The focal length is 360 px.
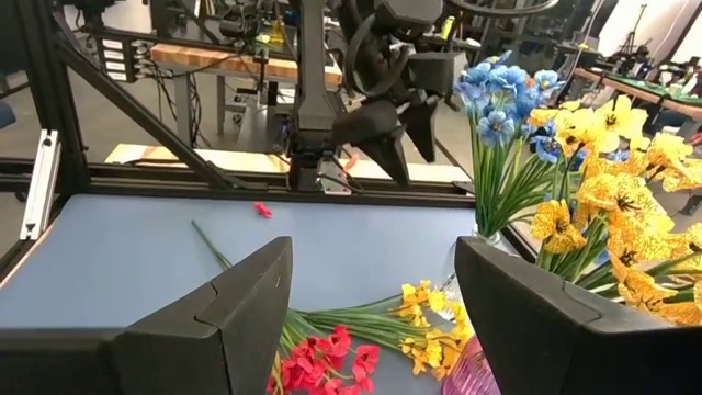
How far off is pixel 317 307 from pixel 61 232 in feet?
1.200

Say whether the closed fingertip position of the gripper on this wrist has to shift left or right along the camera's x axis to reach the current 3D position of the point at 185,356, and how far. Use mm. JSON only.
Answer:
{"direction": "left", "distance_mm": 33}

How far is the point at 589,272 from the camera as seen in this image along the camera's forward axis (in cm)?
21.9

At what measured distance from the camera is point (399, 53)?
37.3 centimetres

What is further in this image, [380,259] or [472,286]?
[380,259]

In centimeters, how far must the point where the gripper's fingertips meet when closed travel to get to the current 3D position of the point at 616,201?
13.1

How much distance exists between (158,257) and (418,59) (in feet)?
1.338

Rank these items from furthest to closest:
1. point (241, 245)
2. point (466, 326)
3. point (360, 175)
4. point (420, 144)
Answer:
point (360, 175) > point (241, 245) > point (420, 144) > point (466, 326)

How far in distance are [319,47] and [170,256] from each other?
37.9cm

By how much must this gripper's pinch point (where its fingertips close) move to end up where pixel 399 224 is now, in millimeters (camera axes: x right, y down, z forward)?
(79, 36, 524)

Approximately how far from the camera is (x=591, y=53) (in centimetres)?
336.0

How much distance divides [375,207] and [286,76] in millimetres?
1075

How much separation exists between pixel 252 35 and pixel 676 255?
1.632m

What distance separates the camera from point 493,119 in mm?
331

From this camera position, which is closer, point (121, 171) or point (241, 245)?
point (241, 245)

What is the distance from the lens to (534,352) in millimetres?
70

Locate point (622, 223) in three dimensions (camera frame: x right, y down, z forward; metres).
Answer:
(0.129, 0.014, 0.166)

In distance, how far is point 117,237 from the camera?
488 millimetres

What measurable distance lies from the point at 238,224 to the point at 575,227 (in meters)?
0.461

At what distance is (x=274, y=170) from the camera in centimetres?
71.2

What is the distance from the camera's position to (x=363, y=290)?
0.483 meters

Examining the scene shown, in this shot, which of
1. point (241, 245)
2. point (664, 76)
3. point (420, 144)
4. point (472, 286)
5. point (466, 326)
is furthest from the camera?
point (664, 76)

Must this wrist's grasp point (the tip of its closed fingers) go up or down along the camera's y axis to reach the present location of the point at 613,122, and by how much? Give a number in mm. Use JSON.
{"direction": "up", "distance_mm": 62}

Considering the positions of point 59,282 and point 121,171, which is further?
point 121,171

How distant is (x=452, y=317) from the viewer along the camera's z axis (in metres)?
0.431

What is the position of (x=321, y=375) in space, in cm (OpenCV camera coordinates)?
(-2.6, 17.4, 33.8)

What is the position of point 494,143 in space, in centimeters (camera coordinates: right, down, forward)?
(14.1, -4.9, 34.5)
